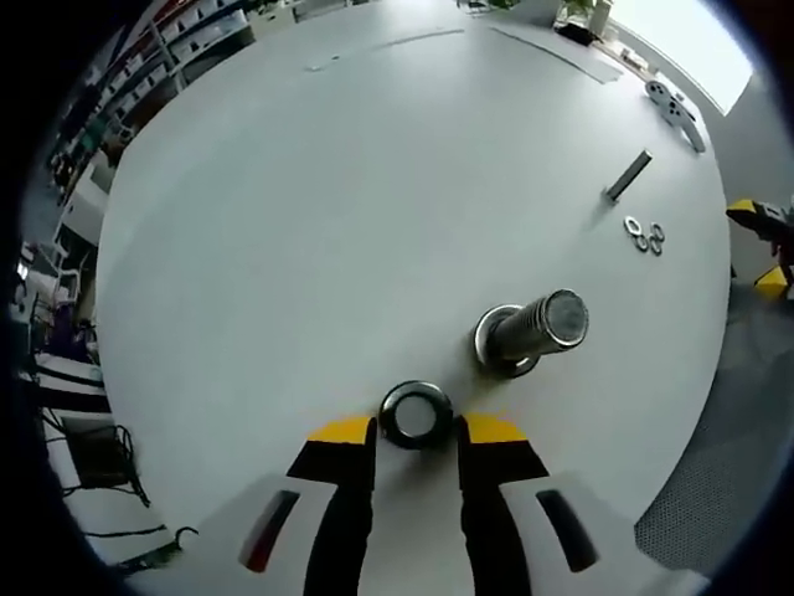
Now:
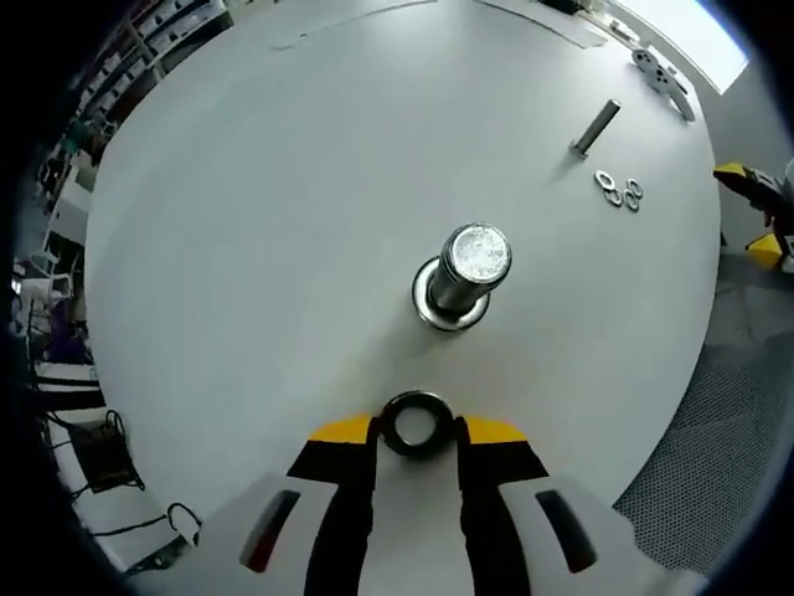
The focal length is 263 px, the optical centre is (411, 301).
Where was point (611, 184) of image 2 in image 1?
[638, 229]
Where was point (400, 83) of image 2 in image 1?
[442, 119]
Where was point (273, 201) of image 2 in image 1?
[318, 235]
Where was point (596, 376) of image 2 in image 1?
[623, 412]
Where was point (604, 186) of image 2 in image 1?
[632, 232]
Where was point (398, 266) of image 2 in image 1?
[455, 313]
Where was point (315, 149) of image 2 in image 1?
[362, 183]
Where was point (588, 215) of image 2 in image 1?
[619, 261]
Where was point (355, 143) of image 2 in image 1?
[404, 181]
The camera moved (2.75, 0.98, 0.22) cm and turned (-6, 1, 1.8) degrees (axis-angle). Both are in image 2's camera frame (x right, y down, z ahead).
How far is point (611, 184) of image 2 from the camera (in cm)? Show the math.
In image 1: (638, 229)
Lens distortion: too large to triangulate
Depth ≈ 14.6 cm
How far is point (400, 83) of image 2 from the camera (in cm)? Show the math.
In image 1: (442, 119)
Lens distortion: too large to triangulate
Depth ≈ 16.2 cm
